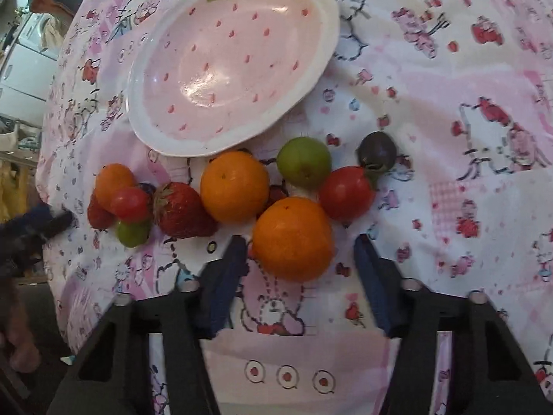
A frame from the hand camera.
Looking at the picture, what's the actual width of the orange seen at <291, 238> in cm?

roughly 3.9 cm

